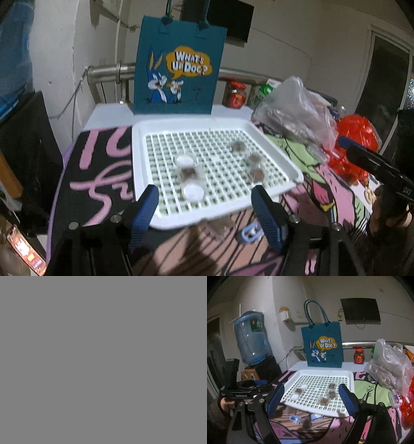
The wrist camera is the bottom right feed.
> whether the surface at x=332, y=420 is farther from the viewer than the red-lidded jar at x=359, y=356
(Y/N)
N
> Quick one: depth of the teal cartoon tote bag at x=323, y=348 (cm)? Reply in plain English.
Looking through the camera, the teal cartoon tote bag at x=323, y=348 is about 53.5 centimeters away.
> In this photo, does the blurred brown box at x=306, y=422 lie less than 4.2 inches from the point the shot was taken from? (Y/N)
N
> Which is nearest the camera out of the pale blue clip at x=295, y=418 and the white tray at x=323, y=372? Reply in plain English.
Checking the pale blue clip at x=295, y=418 against the white tray at x=323, y=372, the one with less depth is the pale blue clip.
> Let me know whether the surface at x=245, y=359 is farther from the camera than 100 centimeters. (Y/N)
N
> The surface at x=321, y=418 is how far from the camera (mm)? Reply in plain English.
The z-distance from the camera to the surface at x=321, y=418 is 217 millimeters.
